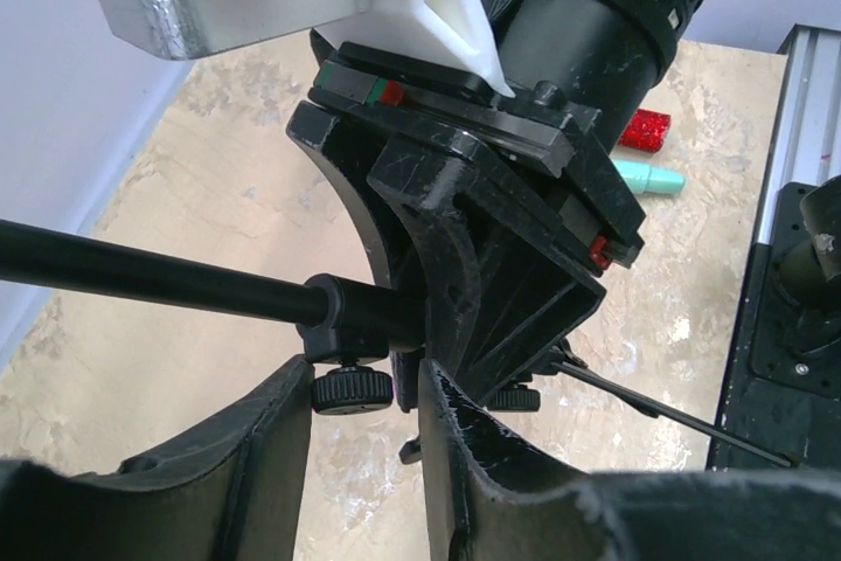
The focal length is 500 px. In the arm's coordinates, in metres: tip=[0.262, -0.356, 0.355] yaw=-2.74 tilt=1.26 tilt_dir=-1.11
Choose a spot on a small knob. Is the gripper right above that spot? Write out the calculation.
Small knob: at (352, 389)
Spot straight below the gripper: (366, 367)
Gap right in the image ≈ 0.001 m
Gap up in the image ≈ -0.011 m
Image right, in the arm's axes = (cos(yaw), sin(yaw)) = (cos(-2.74), sin(-2.74)) = (-0.920, -0.391)
Image up, in the arm's axes = (-sin(yaw), cos(yaw)) = (0.391, -0.920)
Move = gap right × image right + gap up × image up = 0.001 × (-0.920, -0.391) + (-0.011) × (0.391, -0.920) = (-0.005, 0.010) m
Goal = tip + move = (0.262, -0.356) + (-0.005, 0.010) = (0.257, -0.346) m
Distance to move = √((-0.005)² + 0.010²) = 0.011 m
Lined up (within 0.02 m)? 0.011 < 0.02, so yes
